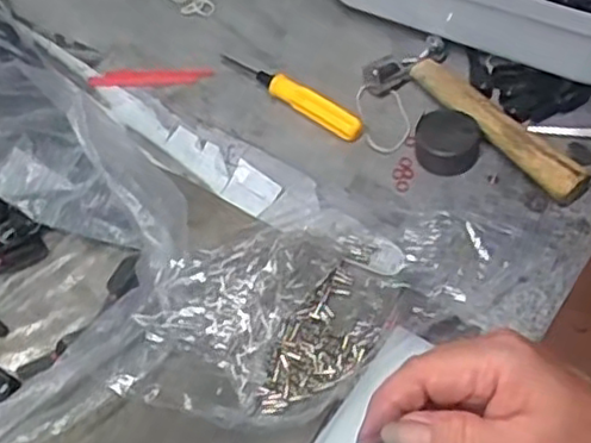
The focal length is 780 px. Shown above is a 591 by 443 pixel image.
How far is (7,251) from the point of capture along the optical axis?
0.450 meters

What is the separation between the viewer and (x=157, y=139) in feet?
1.679

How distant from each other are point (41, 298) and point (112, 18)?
0.237 m

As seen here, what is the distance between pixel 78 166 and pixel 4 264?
6.5 centimetres

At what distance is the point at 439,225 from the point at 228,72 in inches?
7.66

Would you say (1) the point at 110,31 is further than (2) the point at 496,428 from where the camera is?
Yes

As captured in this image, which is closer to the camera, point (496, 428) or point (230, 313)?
point (496, 428)

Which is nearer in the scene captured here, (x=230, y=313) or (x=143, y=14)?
(x=230, y=313)

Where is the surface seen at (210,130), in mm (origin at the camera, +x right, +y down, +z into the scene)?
(-54, -59, 510)

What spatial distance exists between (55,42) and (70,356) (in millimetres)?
267

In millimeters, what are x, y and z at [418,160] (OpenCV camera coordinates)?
(76, -38, 472)

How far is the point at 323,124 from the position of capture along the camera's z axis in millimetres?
498

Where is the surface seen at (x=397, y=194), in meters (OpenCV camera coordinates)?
(0.061, -0.016, 0.461)

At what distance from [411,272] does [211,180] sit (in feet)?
0.449

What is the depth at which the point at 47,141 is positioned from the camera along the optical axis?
0.448 metres

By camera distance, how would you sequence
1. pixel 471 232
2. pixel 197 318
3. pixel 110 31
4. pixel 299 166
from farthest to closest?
pixel 110 31
pixel 299 166
pixel 471 232
pixel 197 318

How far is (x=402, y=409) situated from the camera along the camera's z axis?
318mm

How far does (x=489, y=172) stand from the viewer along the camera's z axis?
0.466 m

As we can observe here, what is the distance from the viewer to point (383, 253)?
17.21 inches

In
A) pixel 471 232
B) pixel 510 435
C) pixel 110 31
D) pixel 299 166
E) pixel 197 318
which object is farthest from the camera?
pixel 110 31

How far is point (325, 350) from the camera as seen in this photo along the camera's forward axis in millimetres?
397

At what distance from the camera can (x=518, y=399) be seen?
0.988 ft

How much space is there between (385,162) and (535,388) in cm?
20.8
